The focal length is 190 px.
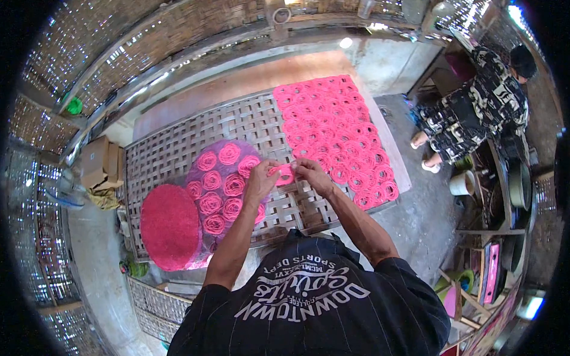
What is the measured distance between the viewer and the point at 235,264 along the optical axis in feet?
1.244

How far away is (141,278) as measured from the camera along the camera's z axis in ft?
3.609

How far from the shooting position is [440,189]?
1.174 m

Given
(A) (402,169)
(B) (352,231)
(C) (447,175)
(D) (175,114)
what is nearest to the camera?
(B) (352,231)

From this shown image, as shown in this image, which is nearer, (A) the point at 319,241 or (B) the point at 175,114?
(A) the point at 319,241

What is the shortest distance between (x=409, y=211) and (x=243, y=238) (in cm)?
133.4

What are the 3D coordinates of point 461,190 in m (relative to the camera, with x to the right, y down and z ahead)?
(1.494, 0.112, 1.016)

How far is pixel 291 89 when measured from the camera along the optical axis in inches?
26.84

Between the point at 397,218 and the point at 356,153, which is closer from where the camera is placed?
the point at 356,153

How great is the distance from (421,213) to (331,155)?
114.6cm

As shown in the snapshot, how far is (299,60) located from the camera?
0.725 m

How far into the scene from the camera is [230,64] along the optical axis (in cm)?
71.3

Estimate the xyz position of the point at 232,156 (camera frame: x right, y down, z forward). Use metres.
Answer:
(-0.190, -0.077, 0.648)

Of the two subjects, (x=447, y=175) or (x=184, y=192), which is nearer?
(x=184, y=192)

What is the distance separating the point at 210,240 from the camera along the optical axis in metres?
0.594

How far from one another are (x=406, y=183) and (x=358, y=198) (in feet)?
0.713

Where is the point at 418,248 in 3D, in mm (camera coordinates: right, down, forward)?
(1066, 568, 1118)

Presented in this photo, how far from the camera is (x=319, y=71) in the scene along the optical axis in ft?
2.410

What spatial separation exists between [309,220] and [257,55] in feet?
2.472

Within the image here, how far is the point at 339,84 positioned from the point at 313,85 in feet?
0.370

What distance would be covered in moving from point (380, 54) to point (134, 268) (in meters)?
2.400

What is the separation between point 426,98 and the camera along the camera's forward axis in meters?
1.217

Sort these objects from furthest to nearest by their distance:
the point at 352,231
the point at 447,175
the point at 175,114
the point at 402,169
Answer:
the point at 447,175
the point at 175,114
the point at 402,169
the point at 352,231
